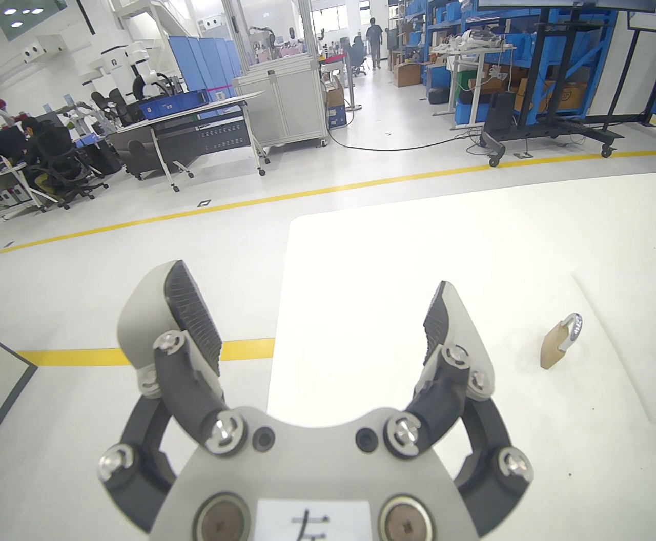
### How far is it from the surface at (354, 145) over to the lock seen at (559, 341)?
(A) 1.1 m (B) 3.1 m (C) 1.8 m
B

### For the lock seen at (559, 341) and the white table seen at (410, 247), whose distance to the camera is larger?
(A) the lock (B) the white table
B

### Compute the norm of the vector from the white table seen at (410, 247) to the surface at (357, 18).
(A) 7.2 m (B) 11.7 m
A

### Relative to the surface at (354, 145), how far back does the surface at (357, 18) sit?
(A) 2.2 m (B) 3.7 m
A

